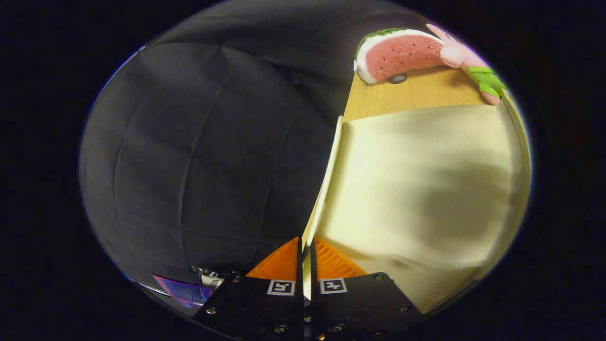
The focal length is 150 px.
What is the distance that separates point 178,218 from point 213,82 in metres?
0.587

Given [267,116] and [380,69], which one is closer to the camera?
[380,69]

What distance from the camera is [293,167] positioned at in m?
0.631

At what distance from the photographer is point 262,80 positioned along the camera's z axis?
0.482m

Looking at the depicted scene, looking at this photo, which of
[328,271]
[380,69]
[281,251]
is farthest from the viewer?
[380,69]

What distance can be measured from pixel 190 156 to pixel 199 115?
0.544 ft

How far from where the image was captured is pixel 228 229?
0.512 meters

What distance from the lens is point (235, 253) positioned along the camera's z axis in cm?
52.8

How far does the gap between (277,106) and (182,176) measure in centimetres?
46.7

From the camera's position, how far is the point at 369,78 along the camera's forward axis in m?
0.286

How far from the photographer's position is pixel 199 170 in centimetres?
44.0

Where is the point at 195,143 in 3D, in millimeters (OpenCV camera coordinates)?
(-380, -128, 418)

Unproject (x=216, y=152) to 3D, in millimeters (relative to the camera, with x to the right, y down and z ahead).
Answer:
(-313, -96, 462)

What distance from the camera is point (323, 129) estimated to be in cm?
69.1

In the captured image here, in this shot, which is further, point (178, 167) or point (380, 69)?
point (178, 167)

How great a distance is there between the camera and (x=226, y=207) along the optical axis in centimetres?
50.4

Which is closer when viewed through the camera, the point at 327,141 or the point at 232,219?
the point at 232,219

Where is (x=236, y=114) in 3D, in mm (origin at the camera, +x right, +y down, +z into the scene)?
(-254, -252, 471)

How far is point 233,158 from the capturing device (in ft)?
1.635

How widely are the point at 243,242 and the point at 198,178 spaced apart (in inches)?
13.23

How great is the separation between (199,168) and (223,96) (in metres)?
0.309

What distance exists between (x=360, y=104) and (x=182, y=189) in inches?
25.26

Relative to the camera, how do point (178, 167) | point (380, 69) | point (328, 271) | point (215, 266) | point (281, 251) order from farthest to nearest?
point (215, 266) → point (178, 167) → point (380, 69) → point (281, 251) → point (328, 271)
